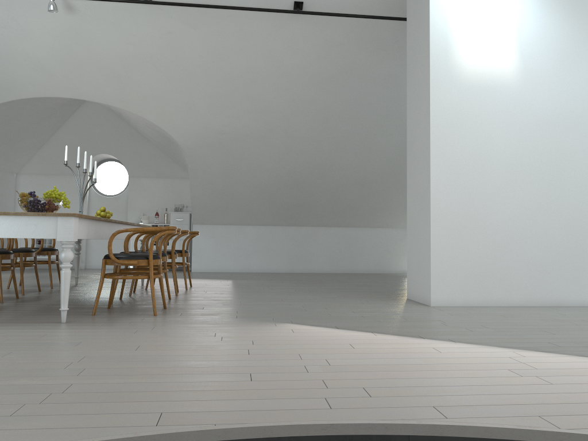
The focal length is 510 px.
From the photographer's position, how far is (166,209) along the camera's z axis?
10.2m

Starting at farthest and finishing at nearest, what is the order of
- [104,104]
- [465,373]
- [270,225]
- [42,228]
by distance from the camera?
[270,225], [104,104], [42,228], [465,373]

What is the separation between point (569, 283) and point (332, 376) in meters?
3.87

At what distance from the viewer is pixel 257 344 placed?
119 inches

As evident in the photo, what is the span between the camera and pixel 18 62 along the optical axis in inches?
272

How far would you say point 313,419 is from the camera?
5.82ft

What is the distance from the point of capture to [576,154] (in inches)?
208

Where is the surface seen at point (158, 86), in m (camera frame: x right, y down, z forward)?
(-1.95, -1.71, 7.34)

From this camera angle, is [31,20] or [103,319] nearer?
[103,319]

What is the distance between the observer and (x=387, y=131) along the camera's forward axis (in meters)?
8.26

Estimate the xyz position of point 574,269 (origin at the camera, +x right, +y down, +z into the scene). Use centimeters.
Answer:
(286, 66, 520)

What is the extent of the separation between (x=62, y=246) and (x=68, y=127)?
6.56 m

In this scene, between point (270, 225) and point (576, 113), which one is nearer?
point (576, 113)

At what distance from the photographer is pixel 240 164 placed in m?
8.64

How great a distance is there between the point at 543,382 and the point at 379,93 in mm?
5913

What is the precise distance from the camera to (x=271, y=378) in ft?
7.51

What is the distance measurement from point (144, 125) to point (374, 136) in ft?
12.5

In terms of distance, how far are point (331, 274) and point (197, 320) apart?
6000mm

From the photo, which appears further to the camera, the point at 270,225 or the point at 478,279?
the point at 270,225

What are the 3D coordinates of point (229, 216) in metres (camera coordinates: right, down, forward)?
(-1.22, 0.22, 9.69)

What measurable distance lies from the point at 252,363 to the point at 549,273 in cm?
381

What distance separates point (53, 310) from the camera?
4.31m

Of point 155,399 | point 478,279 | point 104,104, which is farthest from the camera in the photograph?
point 104,104
